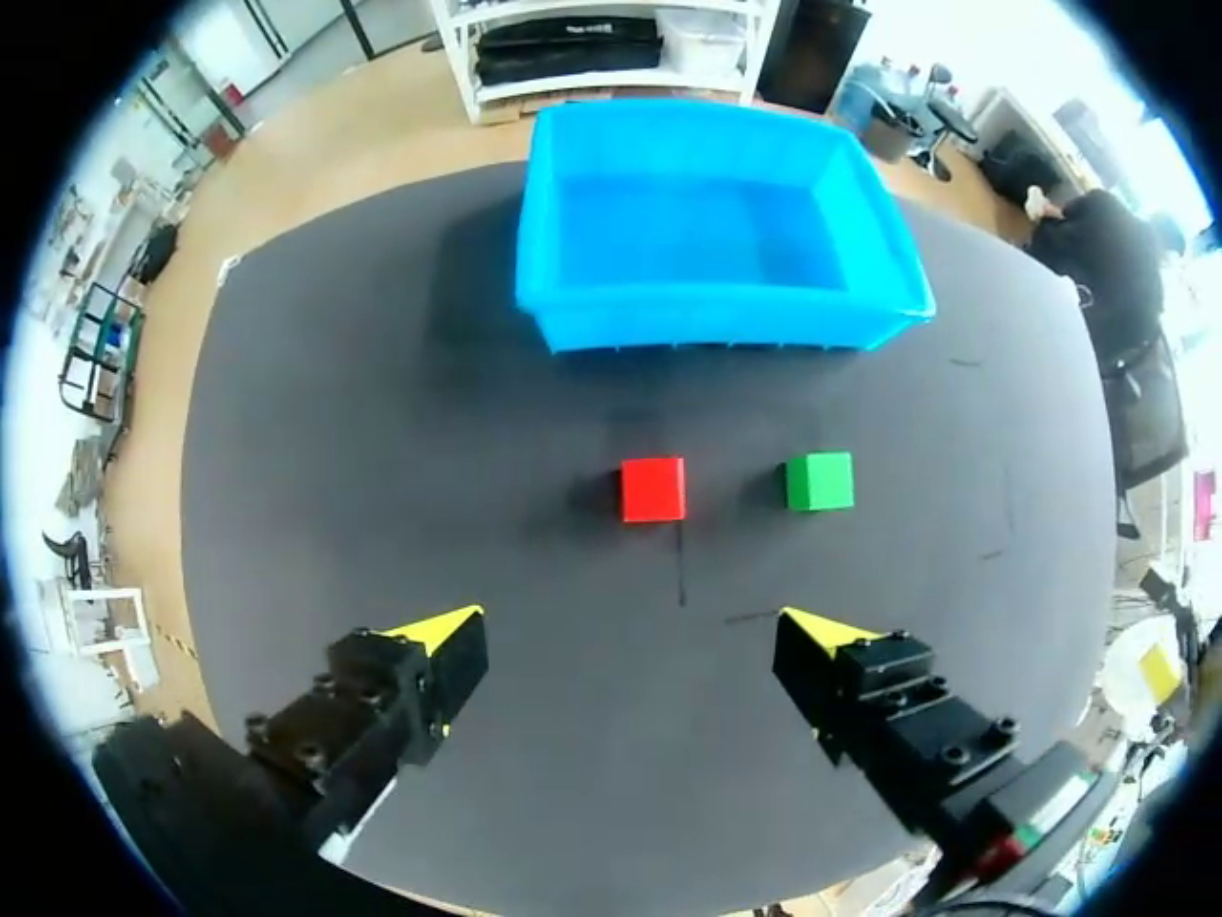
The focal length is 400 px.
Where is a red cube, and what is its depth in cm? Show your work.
Location: (653, 488)
Opposite edges: (619, 490), (684, 490)
Size in the image = 684 - 619 = 65 px
Physical size ≈ 3.2 cm
Depth = focal length · physical size / size in the image = 400 · 3.2 / 65 = 19.7 cm
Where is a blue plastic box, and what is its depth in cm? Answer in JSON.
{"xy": [705, 316], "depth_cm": 19.1}
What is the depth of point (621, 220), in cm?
23.9
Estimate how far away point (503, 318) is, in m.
0.236
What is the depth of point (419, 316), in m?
0.236
